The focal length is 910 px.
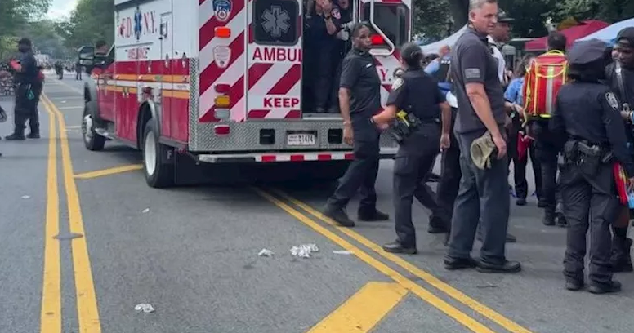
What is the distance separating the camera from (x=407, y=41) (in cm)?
1037

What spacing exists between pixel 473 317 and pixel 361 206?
3446 mm

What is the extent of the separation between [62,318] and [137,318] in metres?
0.46

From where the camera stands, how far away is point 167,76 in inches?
408

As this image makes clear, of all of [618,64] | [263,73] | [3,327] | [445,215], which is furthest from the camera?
[263,73]

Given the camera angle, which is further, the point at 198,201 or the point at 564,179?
the point at 198,201

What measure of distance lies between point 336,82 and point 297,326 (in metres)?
5.46

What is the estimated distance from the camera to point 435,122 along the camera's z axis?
759 cm

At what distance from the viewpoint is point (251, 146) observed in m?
9.75

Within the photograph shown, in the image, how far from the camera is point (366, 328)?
545cm

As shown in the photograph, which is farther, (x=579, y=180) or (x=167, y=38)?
(x=167, y=38)

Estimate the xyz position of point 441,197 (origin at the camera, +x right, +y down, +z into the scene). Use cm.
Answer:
(113, 29, 822)

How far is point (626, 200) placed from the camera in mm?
6099

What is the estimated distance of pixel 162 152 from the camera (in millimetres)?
10691

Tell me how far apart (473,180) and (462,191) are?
16cm

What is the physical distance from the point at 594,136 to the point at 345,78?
9.48 feet

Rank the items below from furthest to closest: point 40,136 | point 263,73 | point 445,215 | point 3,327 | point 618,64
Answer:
point 40,136 > point 263,73 > point 445,215 > point 618,64 > point 3,327

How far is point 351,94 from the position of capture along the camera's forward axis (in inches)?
334

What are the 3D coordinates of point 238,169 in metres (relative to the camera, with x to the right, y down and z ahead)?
(-0.96, 0.03, 11.29)

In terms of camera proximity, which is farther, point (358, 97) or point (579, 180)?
point (358, 97)

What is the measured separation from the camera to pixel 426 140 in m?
7.50

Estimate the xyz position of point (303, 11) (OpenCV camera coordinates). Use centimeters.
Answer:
(-15, -170, 996)

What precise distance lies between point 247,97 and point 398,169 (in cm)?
272
